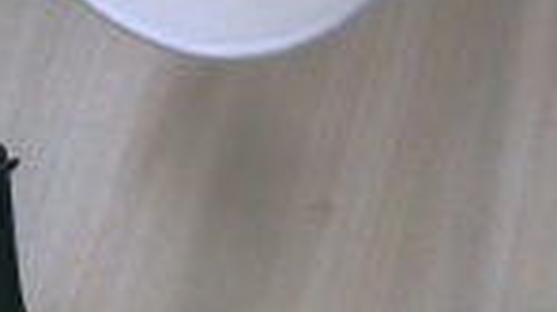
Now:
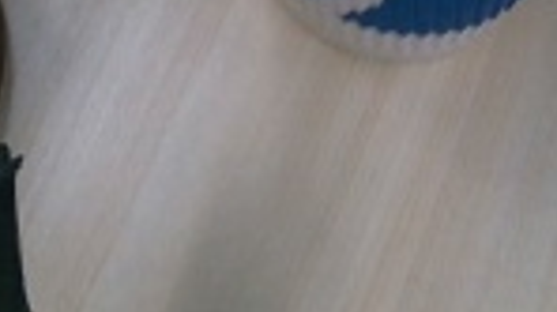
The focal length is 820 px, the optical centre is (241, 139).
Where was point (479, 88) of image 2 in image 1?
[389, 292]
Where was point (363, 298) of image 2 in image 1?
out of view
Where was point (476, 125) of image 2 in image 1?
out of view
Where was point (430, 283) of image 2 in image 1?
out of view
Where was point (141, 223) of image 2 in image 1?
out of view
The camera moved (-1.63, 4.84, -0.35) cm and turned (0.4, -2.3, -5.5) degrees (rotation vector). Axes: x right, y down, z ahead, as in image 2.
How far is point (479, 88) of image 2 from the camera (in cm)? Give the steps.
In image 1: (389, 292)
Lens distortion: small
Corrected for the turn = (389, 292) rotated by (-0.4, 2.3, 5.5) degrees = (408, 314)
Parallax in y = 314 - 88 = 226 px
Pixels from centre = 314 - 139 = 175 px
Depth = (focal length * move down - pixels from centre * move ahead) / parallax = (820 * 4.84 - 175 * (-0.35)) / 226 = (3968.8 - (-61.25)) / 226 = 4030.05 / 226 = 17.8 cm
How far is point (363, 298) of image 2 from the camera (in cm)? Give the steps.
In image 1: out of view, so can't triangulate
Estimated depth ~ 16.1 cm
